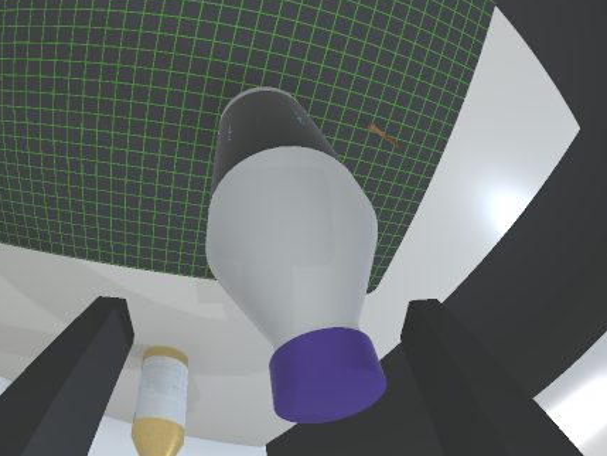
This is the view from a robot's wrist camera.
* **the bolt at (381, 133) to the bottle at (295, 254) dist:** 20 centimeters.
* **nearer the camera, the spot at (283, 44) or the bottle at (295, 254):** The bottle at (295, 254).
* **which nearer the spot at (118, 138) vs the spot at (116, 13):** The spot at (116, 13).
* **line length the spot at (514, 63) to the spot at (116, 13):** 34 centimeters.
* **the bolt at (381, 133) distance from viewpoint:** 27 centimeters.
